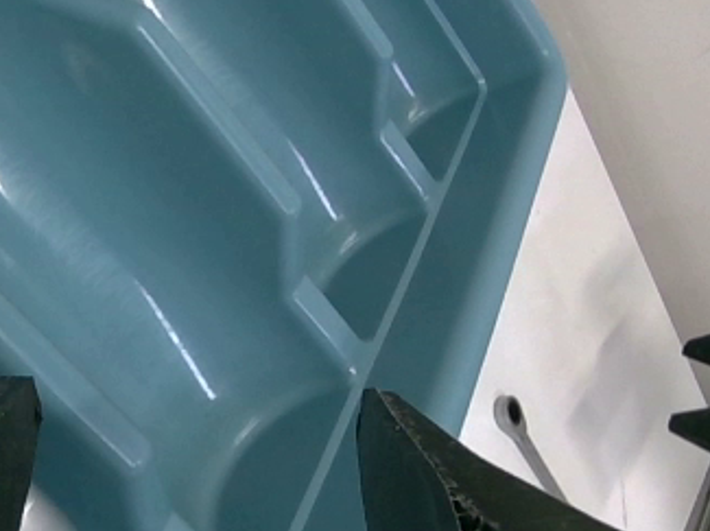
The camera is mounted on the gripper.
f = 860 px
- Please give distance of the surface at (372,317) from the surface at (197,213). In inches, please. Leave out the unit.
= 4.2
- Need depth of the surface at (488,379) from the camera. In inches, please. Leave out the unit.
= 21.7
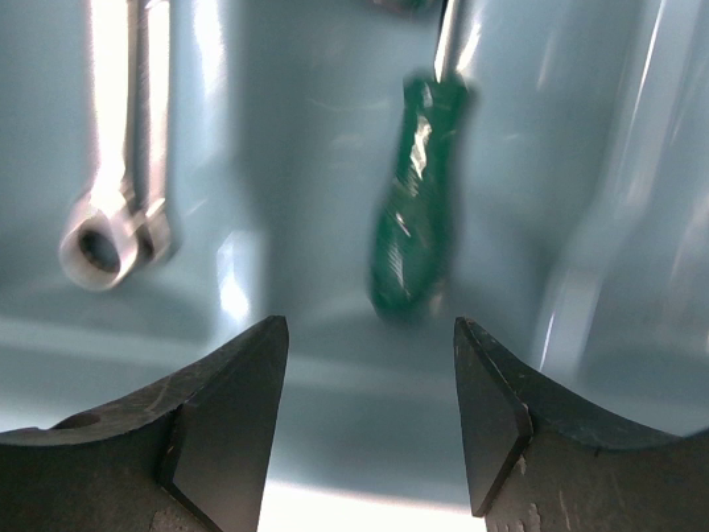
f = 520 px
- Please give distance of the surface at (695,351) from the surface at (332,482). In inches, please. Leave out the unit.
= 6.4
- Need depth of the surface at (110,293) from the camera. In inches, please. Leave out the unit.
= 9.3
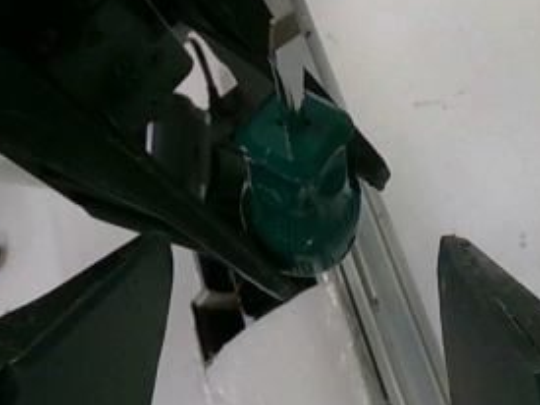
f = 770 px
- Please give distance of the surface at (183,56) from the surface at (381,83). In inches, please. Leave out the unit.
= 14.1
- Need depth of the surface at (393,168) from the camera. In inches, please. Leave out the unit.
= 22.2
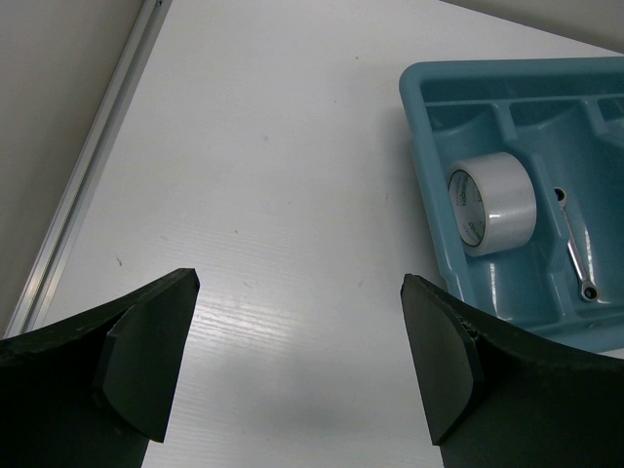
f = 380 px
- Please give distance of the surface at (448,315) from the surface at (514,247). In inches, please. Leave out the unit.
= 12.6
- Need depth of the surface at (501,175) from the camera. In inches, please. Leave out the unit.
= 13.8
